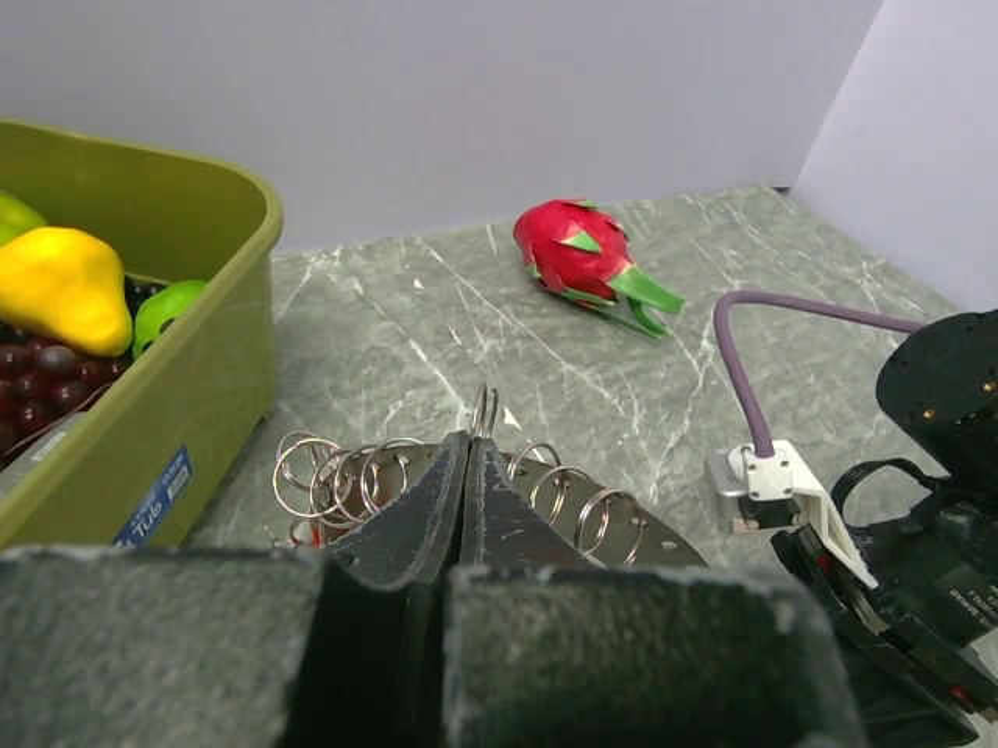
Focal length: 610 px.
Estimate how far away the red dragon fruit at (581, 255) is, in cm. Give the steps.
Real size ~ 17.5 cm
Endpoints: (533, 207), (660, 334)
Size in pixels = sqrt((660 - 533)**2 + (334 - 207)**2) = 180 px
Depth = focal length * real size / size in pixels = 610 * 17.5 / 180 = 59.3 cm
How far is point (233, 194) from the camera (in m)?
0.40
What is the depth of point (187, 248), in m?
0.44
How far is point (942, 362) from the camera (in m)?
0.24
